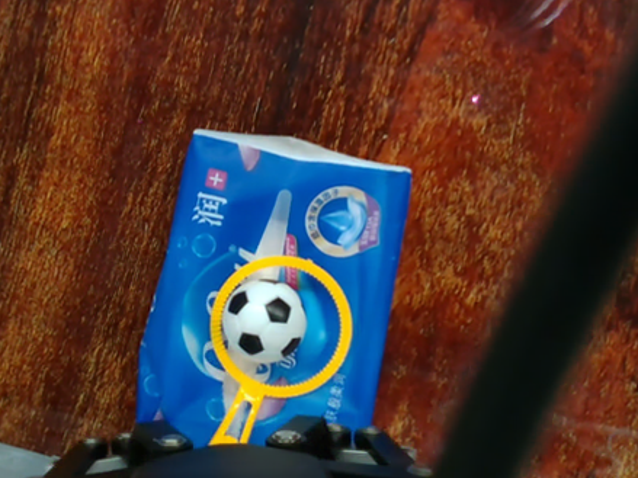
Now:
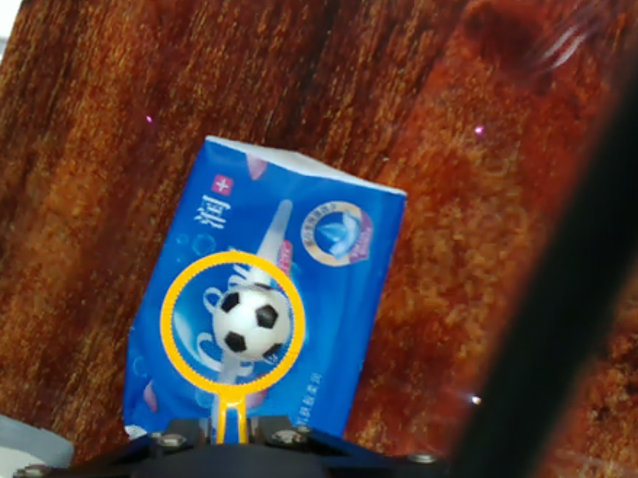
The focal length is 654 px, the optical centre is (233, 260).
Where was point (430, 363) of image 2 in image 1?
[455, 348]
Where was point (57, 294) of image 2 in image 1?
[54, 313]
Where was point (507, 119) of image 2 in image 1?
[509, 81]
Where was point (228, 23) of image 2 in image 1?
[205, 9]
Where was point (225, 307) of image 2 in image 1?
[233, 308]
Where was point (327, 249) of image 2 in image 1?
[334, 239]
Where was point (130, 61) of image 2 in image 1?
[104, 60]
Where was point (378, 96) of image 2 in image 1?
[370, 70]
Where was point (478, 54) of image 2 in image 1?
[472, 15]
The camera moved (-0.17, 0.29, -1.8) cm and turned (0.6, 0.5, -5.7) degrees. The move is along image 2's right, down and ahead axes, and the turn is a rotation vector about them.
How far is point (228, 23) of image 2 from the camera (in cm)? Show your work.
Same point in image 1: (205, 9)
Lens distortion: small
With the camera's turn undone = (205, 9) rotated by (-0.6, -0.5, 5.7) degrees = (224, 15)
Parallax in y = 15 − 23 = -8 px, too small to triangulate
Estimated depth ≈ 34.1 cm
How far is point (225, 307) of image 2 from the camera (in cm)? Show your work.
Same point in image 1: (233, 308)
Lens distortion: small
With the camera's turn undone = (233, 308) rotated by (-0.6, -0.5, 5.7) degrees = (222, 314)
Parallax in y = 314 − 307 = 7 px, too small to triangulate
Estimated depth ≈ 28.5 cm
